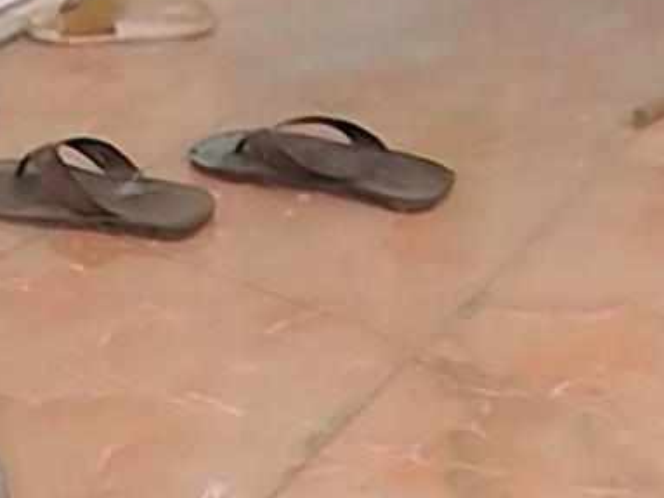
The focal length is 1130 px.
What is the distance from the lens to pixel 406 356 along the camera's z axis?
92.4 centimetres

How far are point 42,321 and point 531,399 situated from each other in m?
0.429

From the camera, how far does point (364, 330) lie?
3.157 feet

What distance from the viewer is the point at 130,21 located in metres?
1.607

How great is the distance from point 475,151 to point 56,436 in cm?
59.0

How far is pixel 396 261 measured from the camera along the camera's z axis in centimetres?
107.4

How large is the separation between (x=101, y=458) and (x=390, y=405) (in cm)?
22.5

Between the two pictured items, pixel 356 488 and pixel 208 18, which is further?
pixel 208 18

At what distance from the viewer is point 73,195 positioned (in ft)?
3.744

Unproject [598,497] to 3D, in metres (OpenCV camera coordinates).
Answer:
(0.176, 0.166, 0.782)

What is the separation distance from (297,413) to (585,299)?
0.270 meters

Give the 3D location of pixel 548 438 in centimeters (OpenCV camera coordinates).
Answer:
(15.3, 13.5, 83.4)

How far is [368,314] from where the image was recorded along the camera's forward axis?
984 mm

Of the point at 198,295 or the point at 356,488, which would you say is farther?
the point at 198,295

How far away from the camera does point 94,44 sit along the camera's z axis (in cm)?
160.9

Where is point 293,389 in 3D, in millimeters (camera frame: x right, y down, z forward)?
(-30, 111, 892)

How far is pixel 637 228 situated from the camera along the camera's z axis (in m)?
1.091

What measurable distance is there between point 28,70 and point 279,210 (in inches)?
23.76

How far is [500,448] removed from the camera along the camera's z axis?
82.9 centimetres

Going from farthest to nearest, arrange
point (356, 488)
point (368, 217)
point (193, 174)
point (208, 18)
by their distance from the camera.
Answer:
point (208, 18) → point (193, 174) → point (368, 217) → point (356, 488)

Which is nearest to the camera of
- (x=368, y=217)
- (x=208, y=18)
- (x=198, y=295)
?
(x=198, y=295)

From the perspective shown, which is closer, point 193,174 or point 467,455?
point 467,455

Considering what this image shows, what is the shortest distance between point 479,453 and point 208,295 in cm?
31.0
